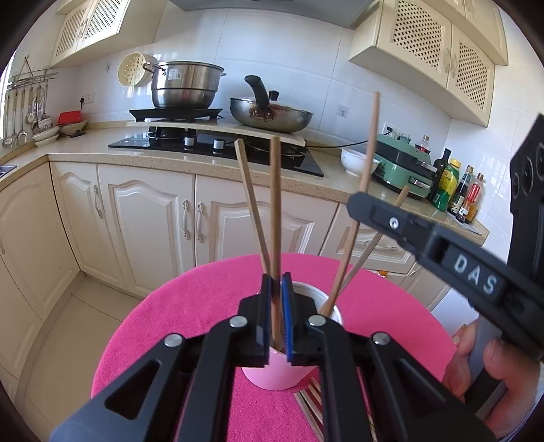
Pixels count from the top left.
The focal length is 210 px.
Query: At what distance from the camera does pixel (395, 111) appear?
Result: 843 mm
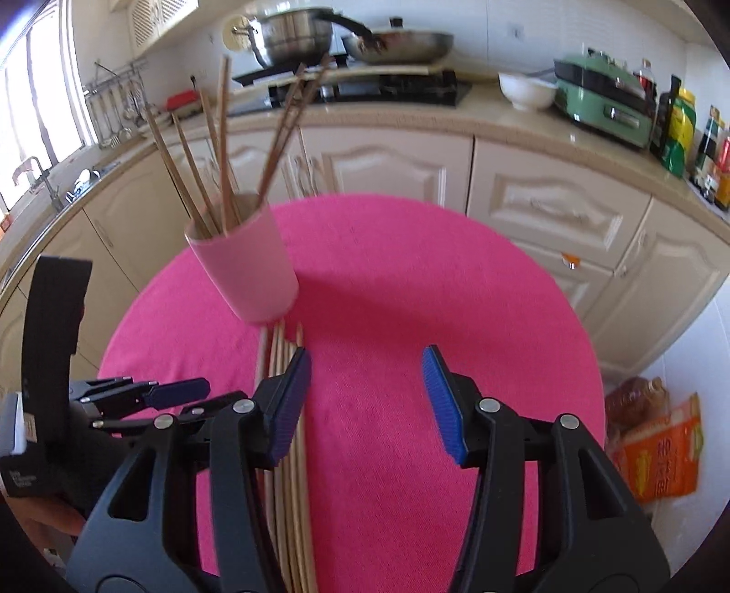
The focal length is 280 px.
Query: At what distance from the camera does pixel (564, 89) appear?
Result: 413 mm
